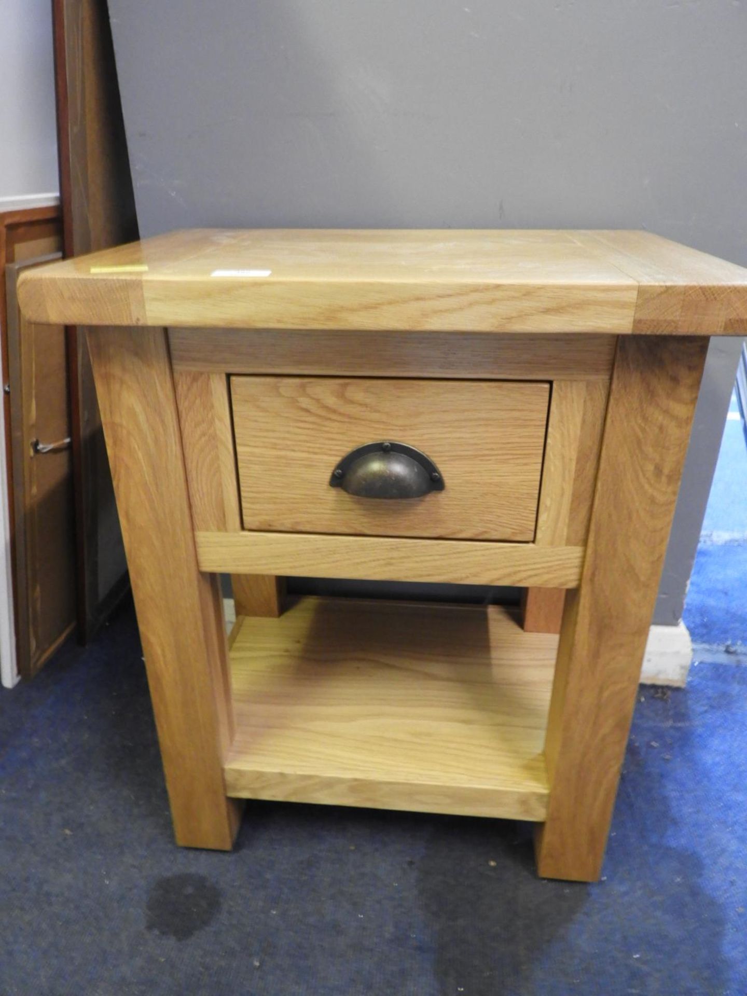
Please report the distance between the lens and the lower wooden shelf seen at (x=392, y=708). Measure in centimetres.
I'd estimate 113.9 cm.
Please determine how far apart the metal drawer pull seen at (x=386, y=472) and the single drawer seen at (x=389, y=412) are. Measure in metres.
Close to 0.051 m.
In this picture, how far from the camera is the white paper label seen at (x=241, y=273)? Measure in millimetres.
819 mm, roughly.
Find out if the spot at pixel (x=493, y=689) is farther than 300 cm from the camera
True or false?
false
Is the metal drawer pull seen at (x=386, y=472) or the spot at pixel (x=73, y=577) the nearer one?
the metal drawer pull seen at (x=386, y=472)
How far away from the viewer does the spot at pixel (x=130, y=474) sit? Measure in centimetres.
I'd say 91.5 cm.
